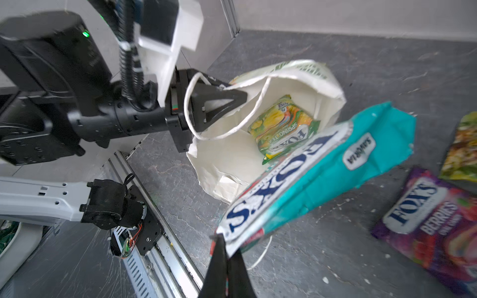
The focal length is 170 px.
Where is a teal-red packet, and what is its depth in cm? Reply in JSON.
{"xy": [322, 165], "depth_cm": 8.3}
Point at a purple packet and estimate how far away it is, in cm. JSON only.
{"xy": [425, 219], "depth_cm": 23.3}
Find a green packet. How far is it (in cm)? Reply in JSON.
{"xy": [283, 129], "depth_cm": 35.0}
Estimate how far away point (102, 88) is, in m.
0.173
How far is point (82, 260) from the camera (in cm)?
45.9
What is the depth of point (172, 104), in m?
0.180
